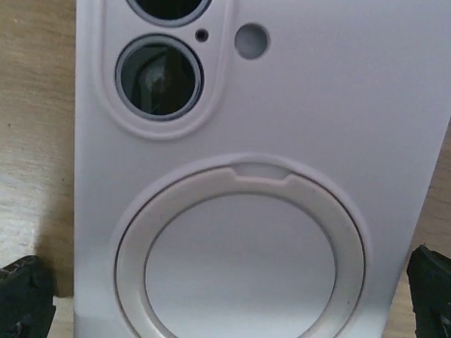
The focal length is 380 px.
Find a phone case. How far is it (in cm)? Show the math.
Location: (244, 224)
Opposite edges: (76, 142), (442, 144)
Span in pixels = sqrt((442 - 76)^2 + (144 - 142)^2) = 366 px
Real span: about 7.4 cm
Depth = focal length * real span / span in pixels = 380 * 7.4 / 366 = 7.7 cm
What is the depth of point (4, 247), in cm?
9.3
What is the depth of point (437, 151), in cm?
7.9
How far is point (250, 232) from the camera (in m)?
0.083
